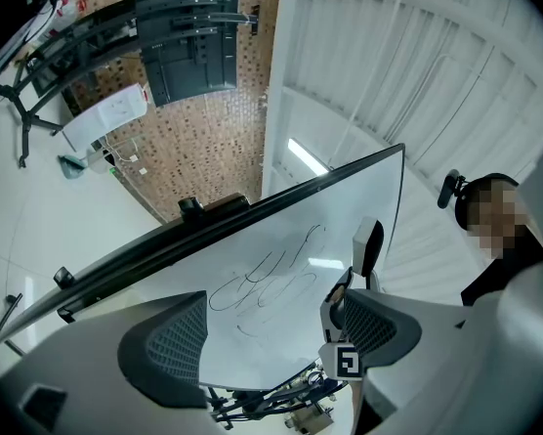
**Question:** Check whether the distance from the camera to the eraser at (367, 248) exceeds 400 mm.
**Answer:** No.

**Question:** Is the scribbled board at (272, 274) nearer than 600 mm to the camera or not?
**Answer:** Yes.

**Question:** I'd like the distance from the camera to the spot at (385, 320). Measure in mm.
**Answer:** 43 mm.

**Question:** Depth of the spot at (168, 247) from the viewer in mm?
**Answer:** 132 mm.

